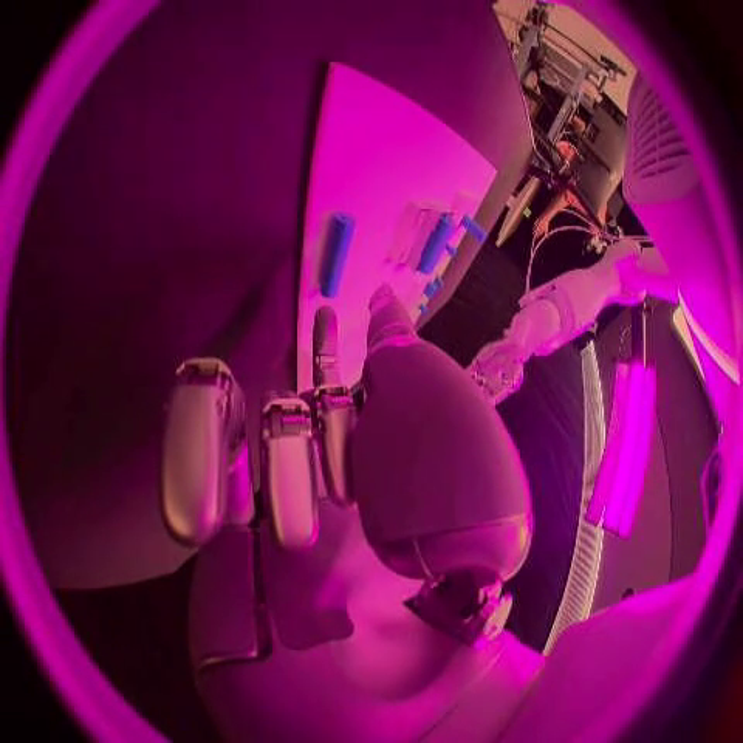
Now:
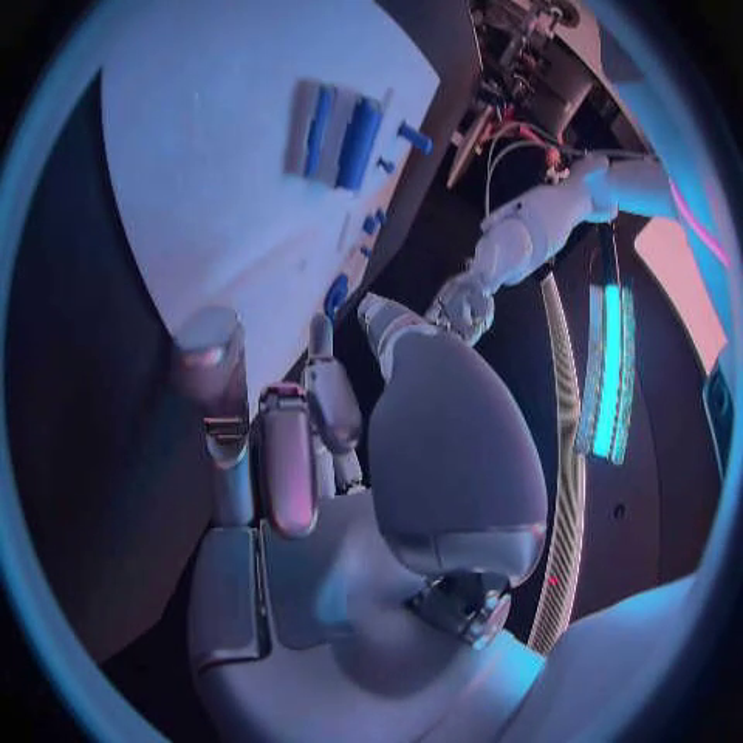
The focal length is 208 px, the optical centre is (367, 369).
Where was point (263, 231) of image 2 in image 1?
[365, 296]
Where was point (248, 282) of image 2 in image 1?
[347, 327]
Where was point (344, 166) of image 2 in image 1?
[424, 258]
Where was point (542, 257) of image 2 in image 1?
[569, 334]
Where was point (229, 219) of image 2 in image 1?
[351, 287]
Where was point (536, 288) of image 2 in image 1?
[576, 357]
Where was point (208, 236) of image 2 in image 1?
[337, 296]
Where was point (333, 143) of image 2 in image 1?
[419, 245]
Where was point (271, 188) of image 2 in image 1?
[377, 270]
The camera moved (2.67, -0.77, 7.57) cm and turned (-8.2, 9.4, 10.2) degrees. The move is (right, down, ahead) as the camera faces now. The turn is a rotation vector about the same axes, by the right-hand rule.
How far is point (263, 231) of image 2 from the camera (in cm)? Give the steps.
Same point in image 1: (365, 296)
Lens distortion: too large to triangulate
Estimated depth: about 13.3 cm
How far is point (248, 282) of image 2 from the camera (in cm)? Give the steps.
Same point in image 1: (347, 327)
Lens distortion: too large to triangulate
Estimated depth: about 14.8 cm
